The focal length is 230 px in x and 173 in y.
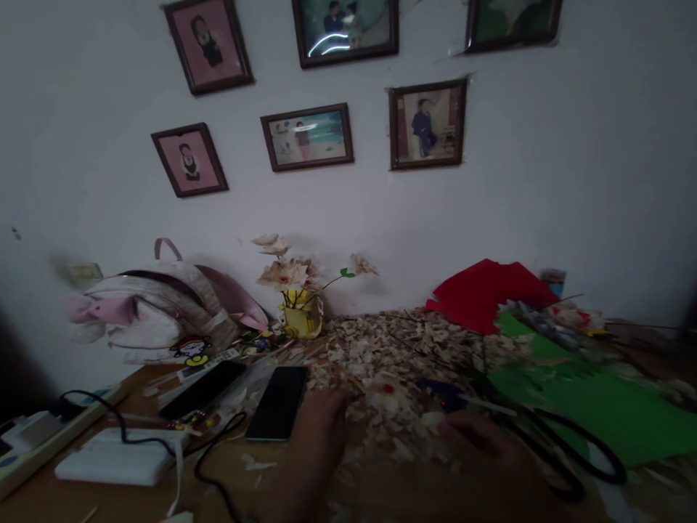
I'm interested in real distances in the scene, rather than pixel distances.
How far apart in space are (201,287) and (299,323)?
0.873ft

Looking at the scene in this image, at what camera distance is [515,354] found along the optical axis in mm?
483

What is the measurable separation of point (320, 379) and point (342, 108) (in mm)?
762

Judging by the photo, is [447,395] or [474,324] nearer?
[447,395]

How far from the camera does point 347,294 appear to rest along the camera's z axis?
675mm

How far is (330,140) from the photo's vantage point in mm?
513

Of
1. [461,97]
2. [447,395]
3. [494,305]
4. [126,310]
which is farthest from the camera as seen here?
[494,305]

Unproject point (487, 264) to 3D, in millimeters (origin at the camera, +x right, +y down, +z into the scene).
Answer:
(353, 9, 600)

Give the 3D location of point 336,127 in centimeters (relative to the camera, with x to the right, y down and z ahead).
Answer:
(-2.9, -40.2, 50.5)

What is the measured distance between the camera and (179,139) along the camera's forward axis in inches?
21.34

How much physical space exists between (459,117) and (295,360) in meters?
0.790

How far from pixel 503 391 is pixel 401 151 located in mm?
649

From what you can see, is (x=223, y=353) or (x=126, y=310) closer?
(x=126, y=310)

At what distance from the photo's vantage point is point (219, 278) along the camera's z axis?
65.3 cm

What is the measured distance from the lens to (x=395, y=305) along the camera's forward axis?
67.6cm

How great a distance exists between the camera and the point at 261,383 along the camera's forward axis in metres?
0.449

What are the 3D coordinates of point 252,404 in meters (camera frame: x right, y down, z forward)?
(-0.170, 0.335, 0.395)

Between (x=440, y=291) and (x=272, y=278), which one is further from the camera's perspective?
(x=440, y=291)

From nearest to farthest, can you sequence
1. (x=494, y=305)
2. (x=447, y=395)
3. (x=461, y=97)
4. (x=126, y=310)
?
(x=447, y=395), (x=126, y=310), (x=461, y=97), (x=494, y=305)

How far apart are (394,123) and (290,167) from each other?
0.263 metres

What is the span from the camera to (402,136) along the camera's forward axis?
1.659 ft

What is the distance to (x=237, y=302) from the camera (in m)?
0.686

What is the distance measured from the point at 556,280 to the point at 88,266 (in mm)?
1380
